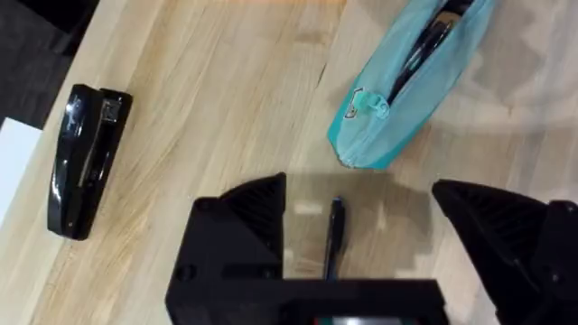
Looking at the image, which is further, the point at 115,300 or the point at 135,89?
the point at 135,89

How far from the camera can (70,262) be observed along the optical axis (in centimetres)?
39.2

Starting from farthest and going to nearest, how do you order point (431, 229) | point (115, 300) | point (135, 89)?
point (135, 89) > point (115, 300) > point (431, 229)

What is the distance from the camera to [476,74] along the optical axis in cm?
37.1

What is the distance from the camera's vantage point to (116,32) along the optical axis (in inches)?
16.91

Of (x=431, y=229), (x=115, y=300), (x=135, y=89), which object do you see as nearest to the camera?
(x=431, y=229)

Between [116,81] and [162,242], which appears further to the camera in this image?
[116,81]

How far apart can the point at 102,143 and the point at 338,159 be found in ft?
0.920

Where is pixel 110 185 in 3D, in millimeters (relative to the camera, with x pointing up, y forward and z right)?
(-24, 400, -214)

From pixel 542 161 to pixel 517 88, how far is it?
0.084 m

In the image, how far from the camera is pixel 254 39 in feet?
1.334

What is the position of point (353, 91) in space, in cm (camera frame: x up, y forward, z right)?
(8.0, 35.4, 7.2)

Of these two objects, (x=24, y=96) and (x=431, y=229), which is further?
(x=24, y=96)

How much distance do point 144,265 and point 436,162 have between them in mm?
351

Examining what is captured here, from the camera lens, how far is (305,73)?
1.290 ft

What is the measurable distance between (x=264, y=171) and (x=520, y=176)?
277 mm

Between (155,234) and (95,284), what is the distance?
0.092m

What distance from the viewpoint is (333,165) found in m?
0.374

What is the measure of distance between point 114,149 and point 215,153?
126mm

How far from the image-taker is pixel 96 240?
1.287 feet

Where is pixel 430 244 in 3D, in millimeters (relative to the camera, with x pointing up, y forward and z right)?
(-83, 350, 153)

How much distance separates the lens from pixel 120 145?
40.6cm

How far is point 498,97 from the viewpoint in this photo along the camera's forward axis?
14.38 inches
